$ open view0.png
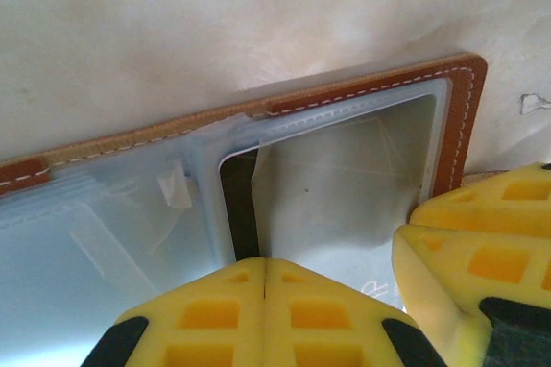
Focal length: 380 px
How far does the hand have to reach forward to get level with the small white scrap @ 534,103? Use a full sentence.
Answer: The forward distance from the fingertips along the gripper's pointing direction to the small white scrap @ 534,103 is 1.5 inches.
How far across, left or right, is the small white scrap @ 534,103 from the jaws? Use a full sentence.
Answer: The TCP must translate sideways to align with the small white scrap @ 534,103, by 3.2 inches right.
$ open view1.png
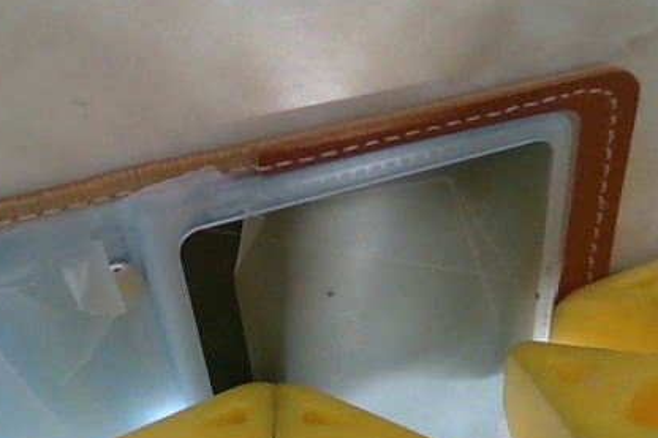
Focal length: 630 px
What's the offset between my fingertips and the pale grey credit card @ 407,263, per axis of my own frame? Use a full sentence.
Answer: The end effector reaches the pale grey credit card @ 407,263 with its fingertips after moving 0.8 inches right, 0.8 inches up and 0.4 inches forward.
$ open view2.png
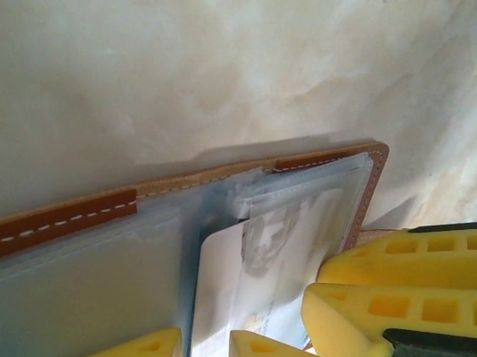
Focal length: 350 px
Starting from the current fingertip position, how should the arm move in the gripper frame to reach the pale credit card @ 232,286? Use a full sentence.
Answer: Using the gripper's own axes, the move from the fingertips to the pale credit card @ 232,286 is 0.3 inches right, 0.6 inches up and 0.3 inches forward.
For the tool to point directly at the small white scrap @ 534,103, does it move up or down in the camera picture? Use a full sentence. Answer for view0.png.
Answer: For pointing at the small white scrap @ 534,103, the required shift in the wrist image is up.
